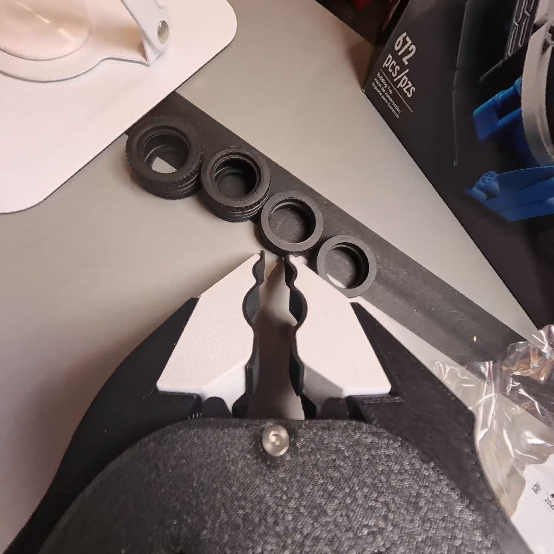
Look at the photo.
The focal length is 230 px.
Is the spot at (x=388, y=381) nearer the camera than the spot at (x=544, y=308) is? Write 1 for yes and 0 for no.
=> 1
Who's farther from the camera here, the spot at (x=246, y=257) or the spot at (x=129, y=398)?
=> the spot at (x=246, y=257)
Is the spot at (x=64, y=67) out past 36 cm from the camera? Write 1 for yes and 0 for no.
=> 0
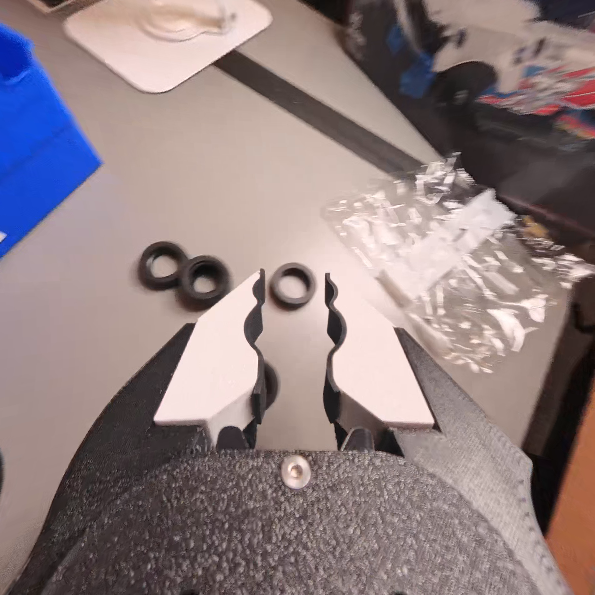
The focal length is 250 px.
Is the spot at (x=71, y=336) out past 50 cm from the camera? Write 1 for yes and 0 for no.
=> 0
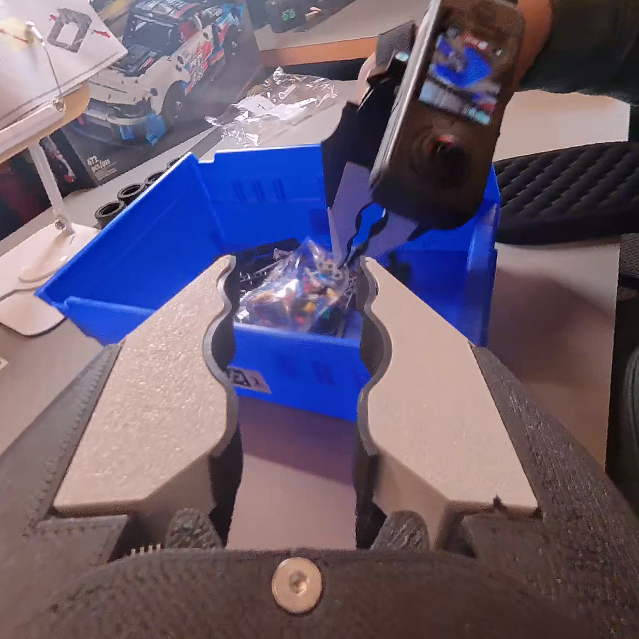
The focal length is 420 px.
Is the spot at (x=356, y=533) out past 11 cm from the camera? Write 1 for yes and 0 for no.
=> 1
